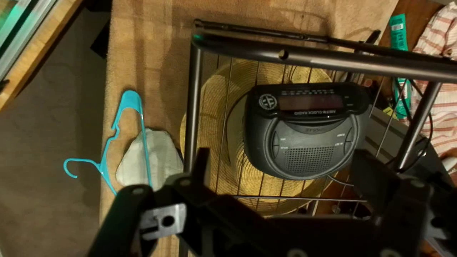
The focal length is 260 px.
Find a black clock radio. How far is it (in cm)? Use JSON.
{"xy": [307, 118], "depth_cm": 26.7}
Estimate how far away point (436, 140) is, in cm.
73.3
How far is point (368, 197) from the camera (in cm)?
13.8
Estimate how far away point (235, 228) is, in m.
0.081
